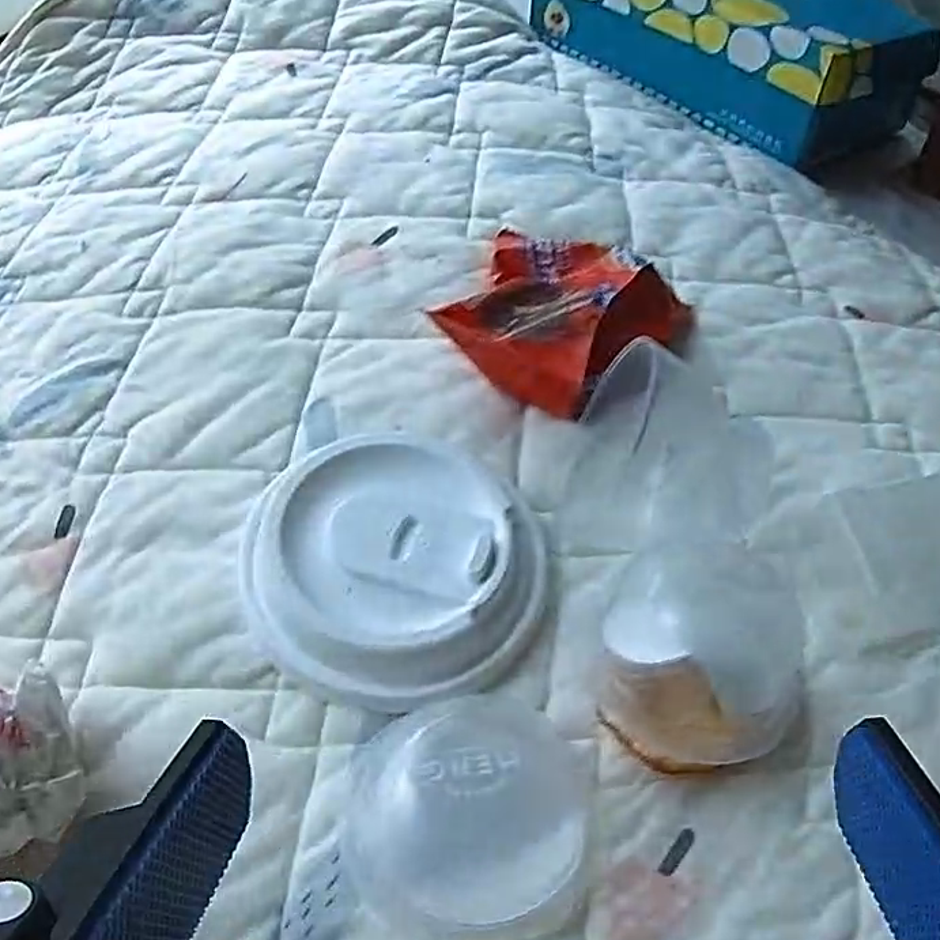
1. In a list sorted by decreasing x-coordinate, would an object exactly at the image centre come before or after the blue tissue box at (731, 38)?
after
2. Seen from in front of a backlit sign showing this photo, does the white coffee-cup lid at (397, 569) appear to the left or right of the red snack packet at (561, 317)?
left
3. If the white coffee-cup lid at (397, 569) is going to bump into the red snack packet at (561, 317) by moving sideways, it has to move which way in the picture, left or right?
right
